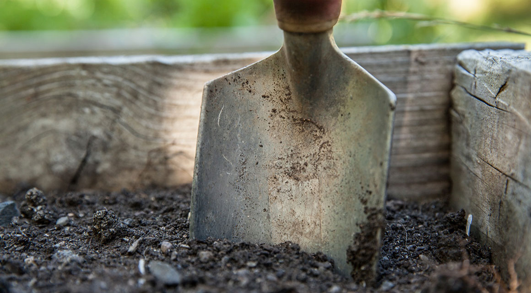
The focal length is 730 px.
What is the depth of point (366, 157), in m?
0.333
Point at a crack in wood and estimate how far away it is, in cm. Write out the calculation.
Location: (81, 165)
Endpoints: (70, 189), (93, 136)
Size in pixels = sqrt((93 - 70)**2 + (189 - 136)**2) = 58 px
Real size ~ 3.5 cm
Depth = focal length * real size / size in pixels = 730 * 3.5 / 58 = 44.1 cm
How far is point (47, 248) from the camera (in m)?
0.350
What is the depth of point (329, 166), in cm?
34.9
